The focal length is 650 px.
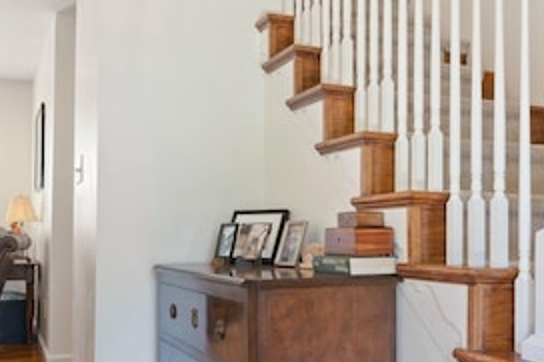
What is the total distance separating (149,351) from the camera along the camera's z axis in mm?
2697

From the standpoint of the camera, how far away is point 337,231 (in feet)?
6.50

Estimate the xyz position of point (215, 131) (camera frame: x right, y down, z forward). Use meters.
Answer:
(-0.24, -0.21, 2.87)

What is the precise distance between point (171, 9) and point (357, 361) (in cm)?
171

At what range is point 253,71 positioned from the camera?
2.94m

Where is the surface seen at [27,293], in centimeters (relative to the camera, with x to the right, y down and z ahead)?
(-195, 91, 529)

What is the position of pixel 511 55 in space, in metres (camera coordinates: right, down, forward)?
(1.07, -0.56, 2.91)

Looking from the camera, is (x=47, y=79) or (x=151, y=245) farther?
(x=47, y=79)

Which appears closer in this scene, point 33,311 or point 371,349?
point 371,349

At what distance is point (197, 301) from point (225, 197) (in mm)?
759

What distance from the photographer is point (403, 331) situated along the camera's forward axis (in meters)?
1.89

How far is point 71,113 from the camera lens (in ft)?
15.3

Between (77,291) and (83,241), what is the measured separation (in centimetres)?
28

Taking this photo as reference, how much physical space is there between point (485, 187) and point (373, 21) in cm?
67

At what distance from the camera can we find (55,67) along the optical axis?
470 centimetres

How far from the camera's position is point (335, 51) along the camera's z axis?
2510 mm

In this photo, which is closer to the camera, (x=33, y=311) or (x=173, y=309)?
(x=173, y=309)

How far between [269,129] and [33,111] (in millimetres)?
4640

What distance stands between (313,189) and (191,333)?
0.71m

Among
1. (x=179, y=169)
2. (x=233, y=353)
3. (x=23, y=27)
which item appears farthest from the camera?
(x=23, y=27)

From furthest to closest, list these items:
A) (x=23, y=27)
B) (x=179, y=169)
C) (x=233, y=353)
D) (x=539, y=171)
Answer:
(x=23, y=27) > (x=179, y=169) > (x=539, y=171) > (x=233, y=353)

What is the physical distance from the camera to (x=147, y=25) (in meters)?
2.79

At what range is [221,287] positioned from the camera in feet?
6.34
